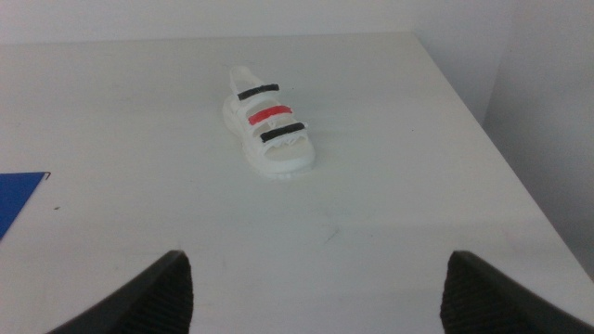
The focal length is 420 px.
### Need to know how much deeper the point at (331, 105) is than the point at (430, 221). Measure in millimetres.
around 142 mm

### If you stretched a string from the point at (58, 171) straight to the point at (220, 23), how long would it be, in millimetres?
around 339 mm

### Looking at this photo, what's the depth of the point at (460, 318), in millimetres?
around 108 mm

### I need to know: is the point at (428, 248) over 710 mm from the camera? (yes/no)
no

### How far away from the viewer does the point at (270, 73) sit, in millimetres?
around 526 mm

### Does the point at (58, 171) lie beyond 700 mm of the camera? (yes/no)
no

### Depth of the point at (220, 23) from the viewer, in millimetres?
around 619 mm

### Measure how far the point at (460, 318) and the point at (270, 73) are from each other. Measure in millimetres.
around 453 mm

